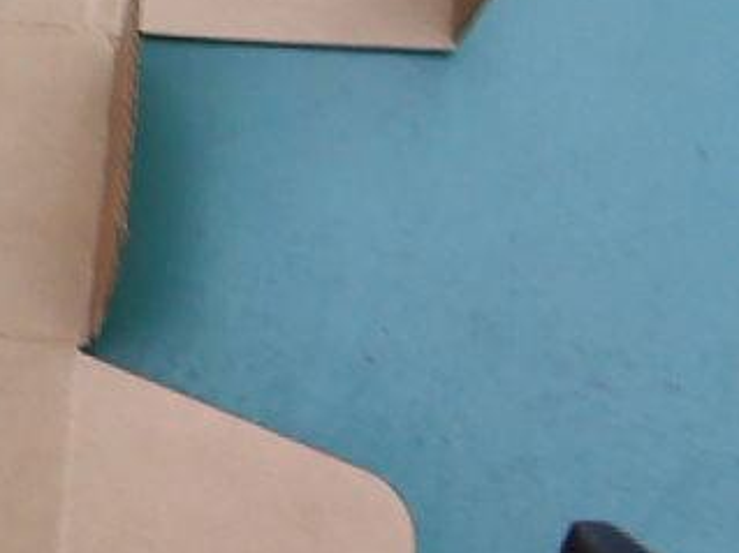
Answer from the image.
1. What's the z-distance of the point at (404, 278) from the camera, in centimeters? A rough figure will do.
34 centimeters.
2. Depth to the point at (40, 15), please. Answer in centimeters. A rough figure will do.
35 centimeters.
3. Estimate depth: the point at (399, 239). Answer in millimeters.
346 millimeters.
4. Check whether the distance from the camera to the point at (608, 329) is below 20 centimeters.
Nope.
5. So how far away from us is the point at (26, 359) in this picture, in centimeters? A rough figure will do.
32 centimeters.
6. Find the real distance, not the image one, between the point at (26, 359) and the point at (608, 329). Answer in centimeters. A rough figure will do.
17 centimeters.
